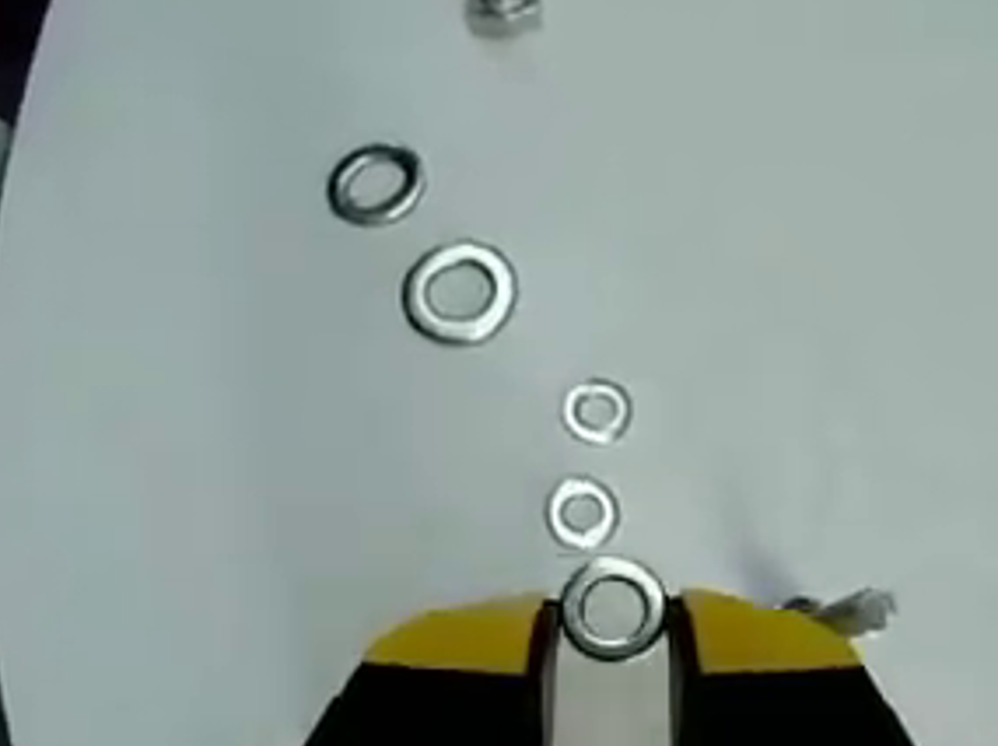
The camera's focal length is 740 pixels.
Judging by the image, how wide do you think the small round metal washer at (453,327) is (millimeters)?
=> 36 millimeters or so.
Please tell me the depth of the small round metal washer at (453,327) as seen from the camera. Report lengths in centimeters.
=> 22.9 centimeters, roughly.
